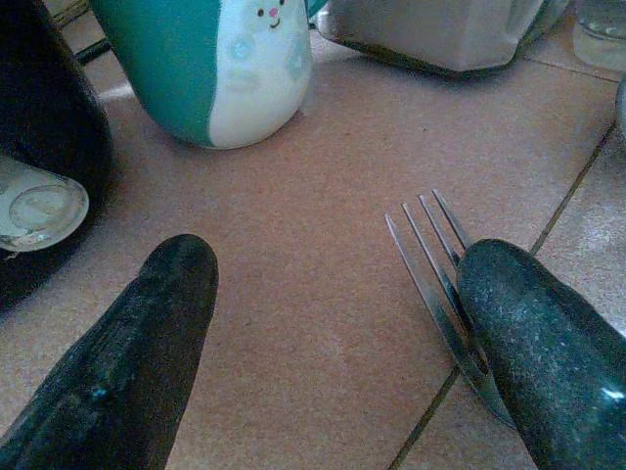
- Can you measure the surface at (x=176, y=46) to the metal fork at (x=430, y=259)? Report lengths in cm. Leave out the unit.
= 10.8
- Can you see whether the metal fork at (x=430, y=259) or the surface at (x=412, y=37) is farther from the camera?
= surface at (x=412, y=37)
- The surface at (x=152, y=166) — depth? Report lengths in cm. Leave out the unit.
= 17.1
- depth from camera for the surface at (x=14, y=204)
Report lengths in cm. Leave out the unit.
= 10.7
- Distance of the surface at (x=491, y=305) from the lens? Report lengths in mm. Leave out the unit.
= 81
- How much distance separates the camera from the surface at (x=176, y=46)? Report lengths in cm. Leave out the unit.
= 12.7
